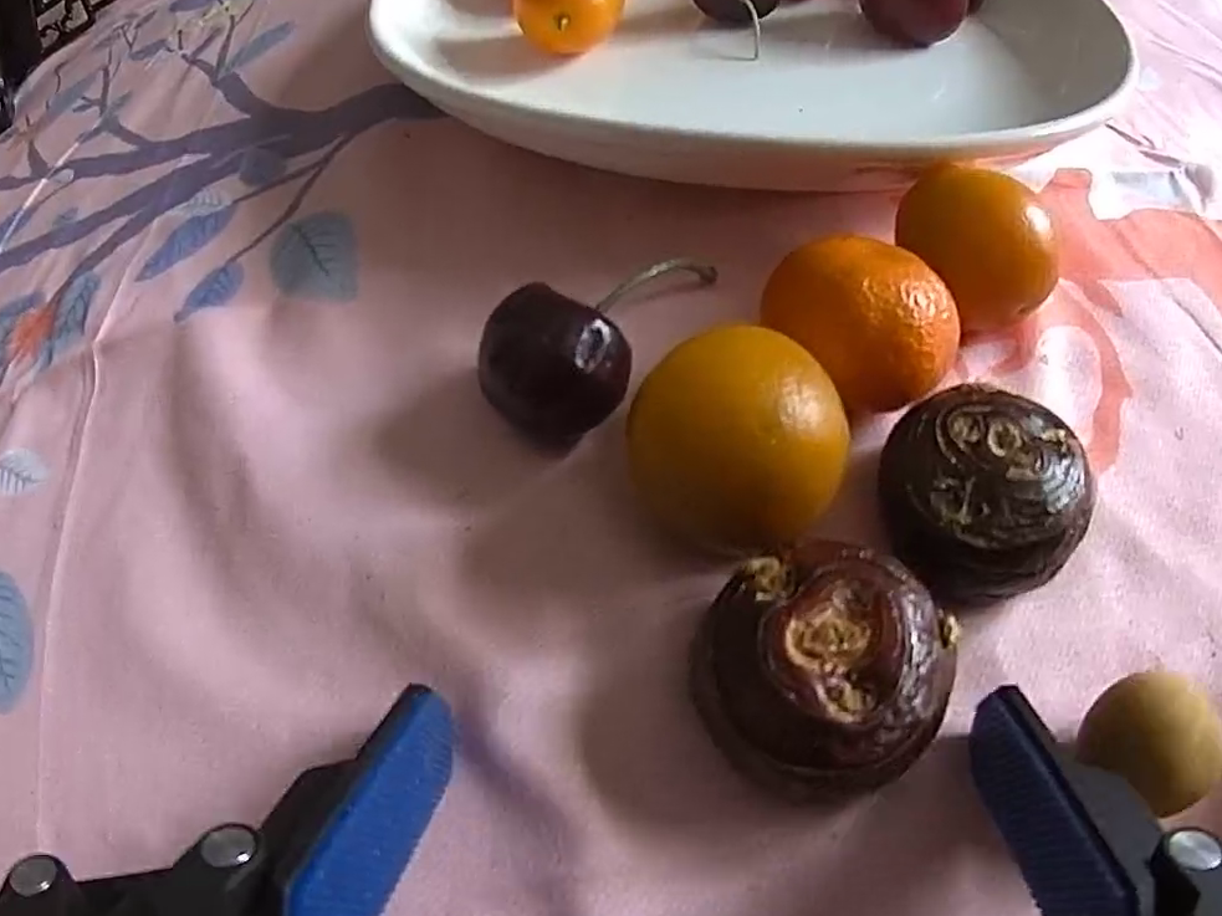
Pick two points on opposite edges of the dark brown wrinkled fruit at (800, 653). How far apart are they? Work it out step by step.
True size ~ 3.8 cm
Endpoints: (716, 598), (931, 741)
Apparent size = sqrt((931 - 716)**2 + (741 - 598)**2) = 258 px
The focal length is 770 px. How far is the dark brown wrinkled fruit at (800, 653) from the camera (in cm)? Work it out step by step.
Distance = focal length * true size / apparent size = 770 * 3.8 / 258 = 11.3 cm
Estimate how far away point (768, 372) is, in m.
0.12
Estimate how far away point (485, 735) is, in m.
0.12
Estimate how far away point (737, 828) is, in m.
0.11
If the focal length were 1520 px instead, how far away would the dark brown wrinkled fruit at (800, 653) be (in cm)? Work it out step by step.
Distance = focal length * true size / apparent size = 1520 * 3.8 / 258 = 22.4 cm
